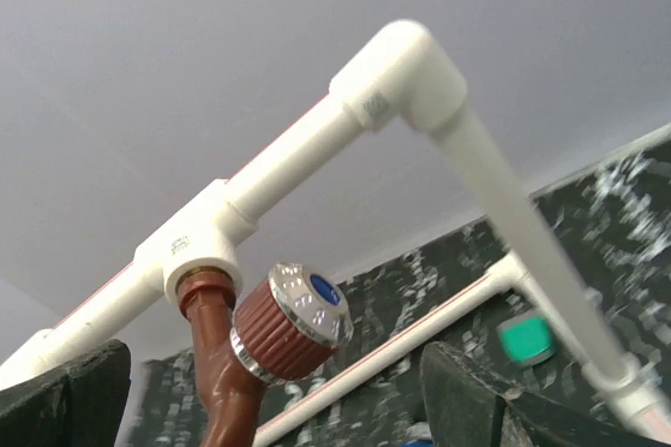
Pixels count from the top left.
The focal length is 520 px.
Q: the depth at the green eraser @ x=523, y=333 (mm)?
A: Estimated at 534 mm.
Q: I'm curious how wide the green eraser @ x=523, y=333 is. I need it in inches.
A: 1.9 in wide.
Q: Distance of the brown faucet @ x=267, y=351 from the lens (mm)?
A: Roughly 179 mm from the viewpoint.
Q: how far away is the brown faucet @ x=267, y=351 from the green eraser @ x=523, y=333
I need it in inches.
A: roughly 16.9 in
